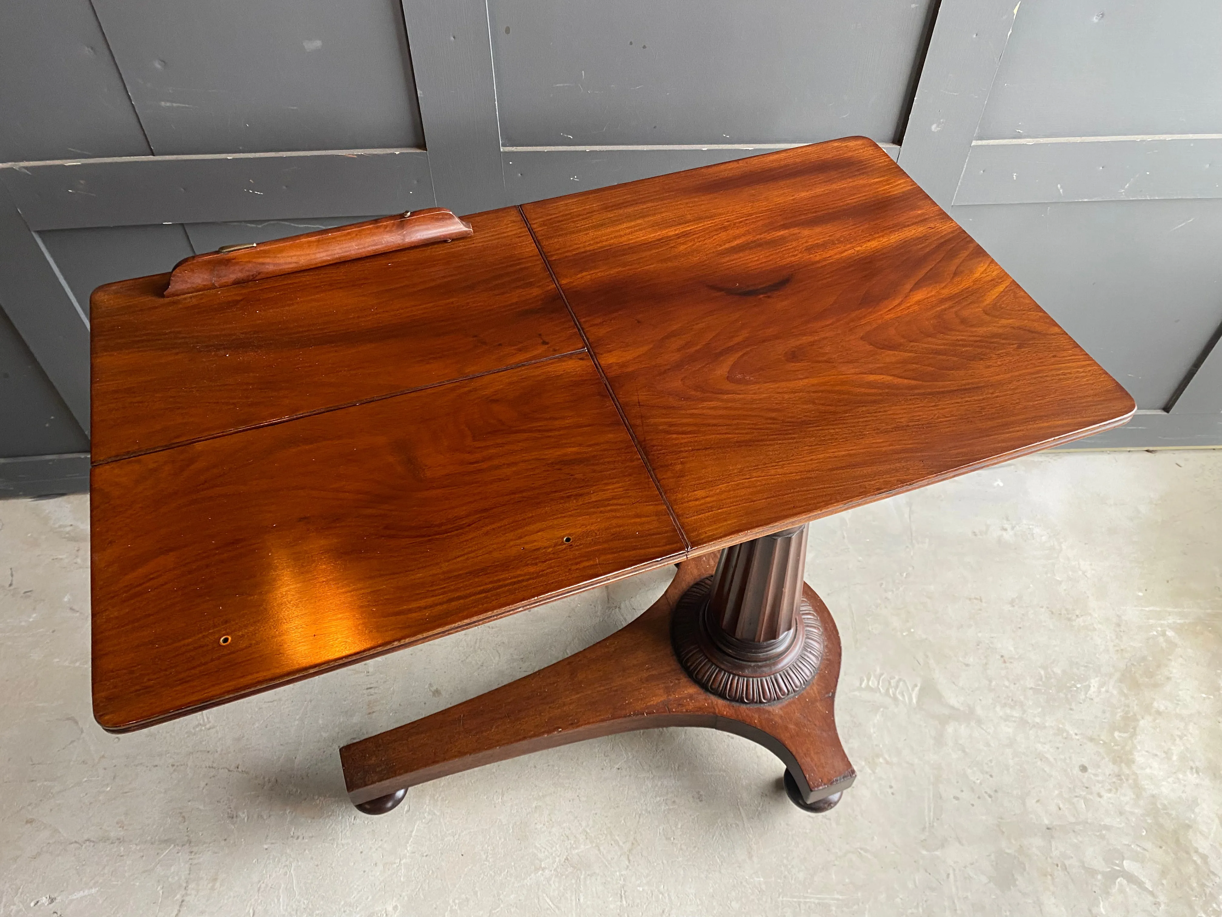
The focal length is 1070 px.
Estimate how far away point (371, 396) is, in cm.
95.6
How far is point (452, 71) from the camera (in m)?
1.273
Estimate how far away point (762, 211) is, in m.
1.120
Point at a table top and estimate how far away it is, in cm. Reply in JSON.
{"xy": [539, 410], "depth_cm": 93.8}
